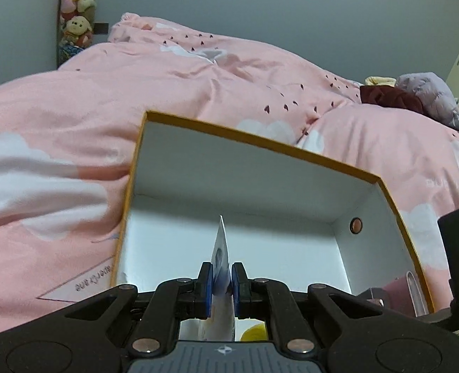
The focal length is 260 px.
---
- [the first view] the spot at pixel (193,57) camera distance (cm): 65
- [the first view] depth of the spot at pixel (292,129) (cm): 44
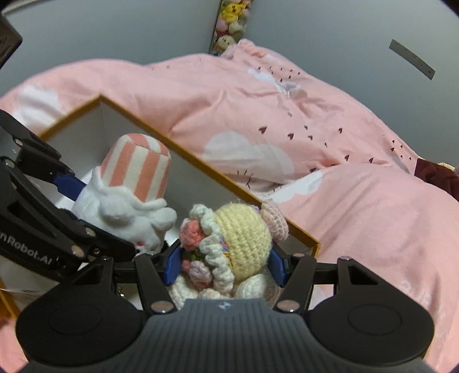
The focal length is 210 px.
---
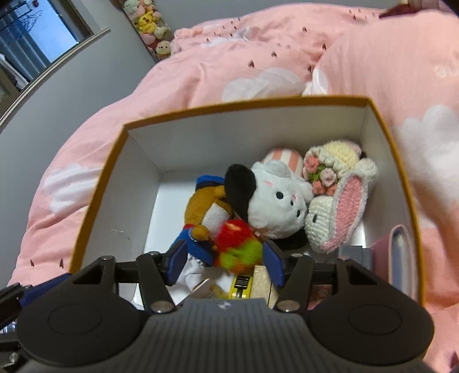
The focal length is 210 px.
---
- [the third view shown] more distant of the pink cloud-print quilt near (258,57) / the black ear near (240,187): pink cloud-print quilt
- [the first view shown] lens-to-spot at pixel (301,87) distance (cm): 54
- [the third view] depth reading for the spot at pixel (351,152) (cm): 19
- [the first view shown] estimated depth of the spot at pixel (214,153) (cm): 26
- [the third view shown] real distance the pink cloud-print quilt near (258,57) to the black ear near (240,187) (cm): 27
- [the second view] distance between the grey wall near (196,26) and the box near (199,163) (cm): 188
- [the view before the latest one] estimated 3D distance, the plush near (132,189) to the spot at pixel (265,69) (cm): 77
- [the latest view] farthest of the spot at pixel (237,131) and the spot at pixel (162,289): spot at pixel (237,131)
